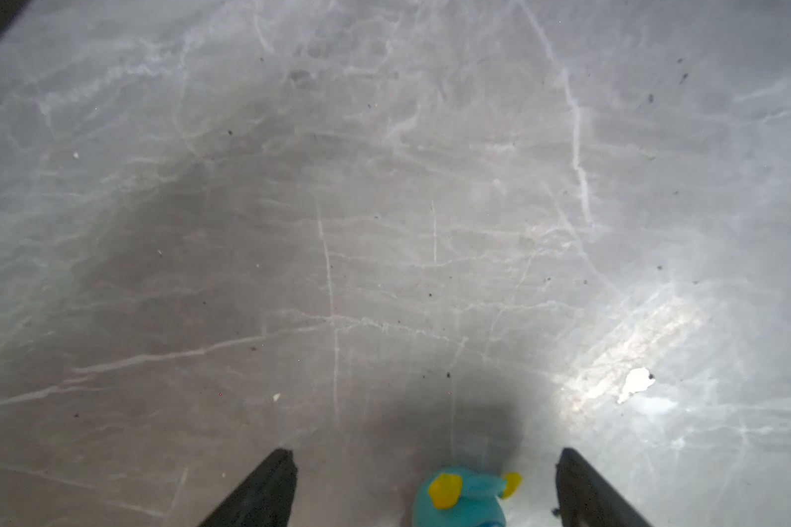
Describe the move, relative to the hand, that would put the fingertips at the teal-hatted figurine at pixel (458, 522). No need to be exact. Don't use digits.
One centimetre right, then one centimetre down, then one centimetre back.
